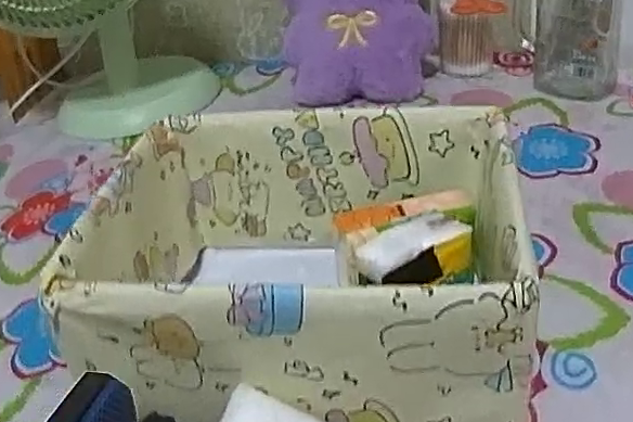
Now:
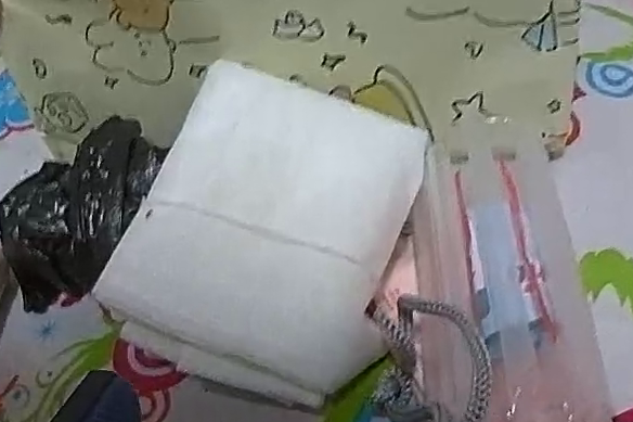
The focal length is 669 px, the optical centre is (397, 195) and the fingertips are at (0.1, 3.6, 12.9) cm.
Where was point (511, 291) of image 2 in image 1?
out of view
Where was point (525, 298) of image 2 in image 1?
out of view
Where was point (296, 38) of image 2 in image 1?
[302, 377]
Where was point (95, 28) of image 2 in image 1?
[138, 349]
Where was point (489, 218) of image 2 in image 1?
out of view
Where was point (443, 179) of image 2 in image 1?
out of view
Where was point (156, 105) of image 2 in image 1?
[188, 404]
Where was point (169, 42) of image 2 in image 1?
[199, 367]
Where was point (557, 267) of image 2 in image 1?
out of view
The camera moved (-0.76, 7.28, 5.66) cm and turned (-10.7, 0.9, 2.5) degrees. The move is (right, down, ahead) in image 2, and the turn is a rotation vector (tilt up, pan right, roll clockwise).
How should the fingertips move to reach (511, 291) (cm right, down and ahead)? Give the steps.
Same point in image 1: out of view, so can't triangulate
Estimated depth ~ 15.1 cm
Right of the camera = (x - centre x) * depth / focal length = (511 - 397) * 15.1 / 669 = 2.6 cm
Down from the camera = (y - centre y) * depth / focal length = (291 - 195) * 15.1 / 669 = 2.2 cm
From the fingertips = (right, down, depth) - fingertips = (2.6, 2.2, 15.1) - (0.1, 3.6, 12.9) = (2.5, -1.4, 2.2) cm
Would the fingertips close on that exact spot? no
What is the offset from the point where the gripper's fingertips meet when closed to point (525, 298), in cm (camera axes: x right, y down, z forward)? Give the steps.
Same point in image 1: out of view, so can't triangulate
Estimated depth ~ 14.9 cm
Right of the camera = (x - centre x) * depth / focal length = (525 - 397) * 14.9 / 669 = 2.9 cm
Down from the camera = (y - centre y) * depth / focal length = (298 - 195) * 14.9 / 669 = 2.3 cm
From the fingertips = (right, down, depth) - fingertips = (2.9, 2.3, 14.9) - (0.1, 3.6, 12.9) = (2.8, -1.3, 2.0) cm
Would the fingertips close on that exact spot? no
